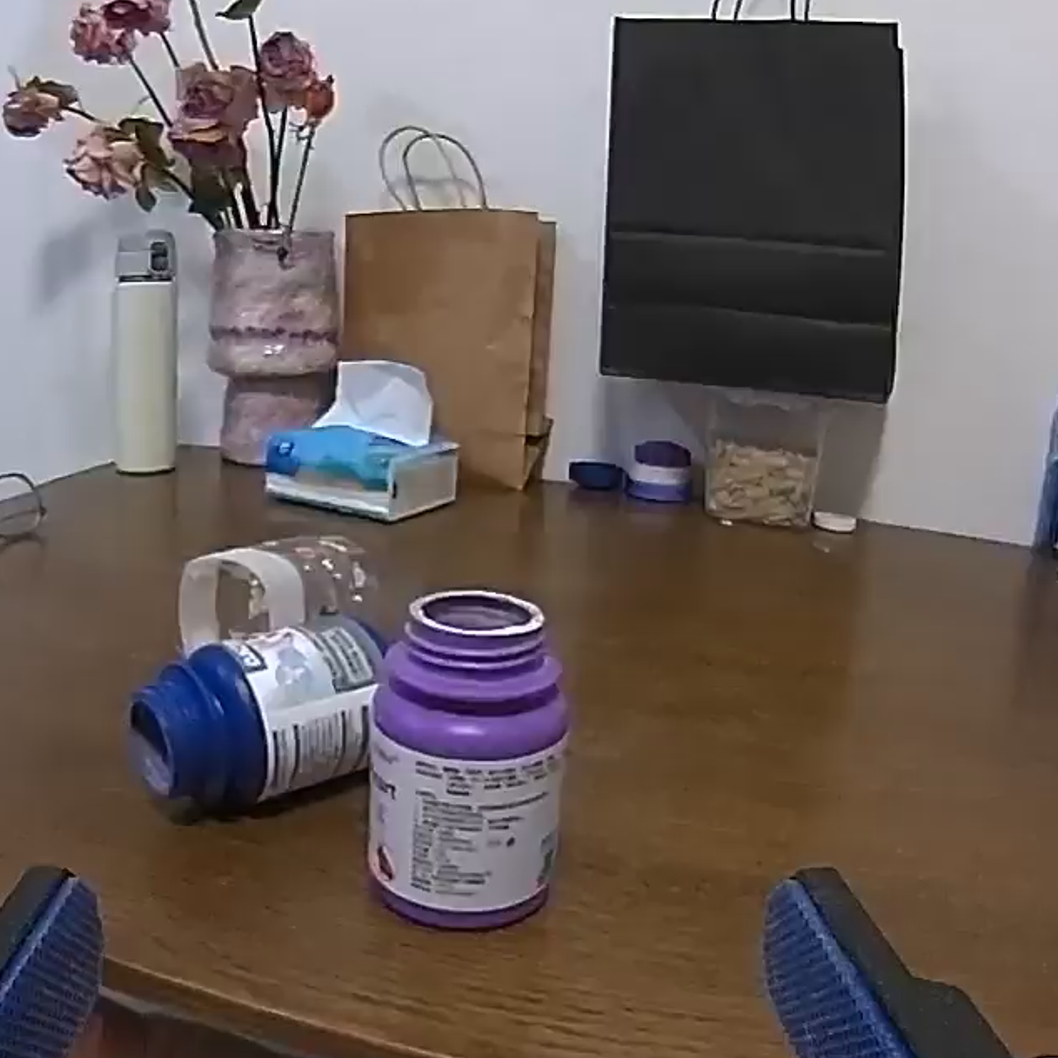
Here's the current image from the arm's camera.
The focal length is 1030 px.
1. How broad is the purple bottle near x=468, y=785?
61 mm
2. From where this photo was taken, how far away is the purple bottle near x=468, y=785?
307 mm
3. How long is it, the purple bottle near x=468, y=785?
112 mm
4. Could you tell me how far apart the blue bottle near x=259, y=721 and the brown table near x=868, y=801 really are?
260 mm
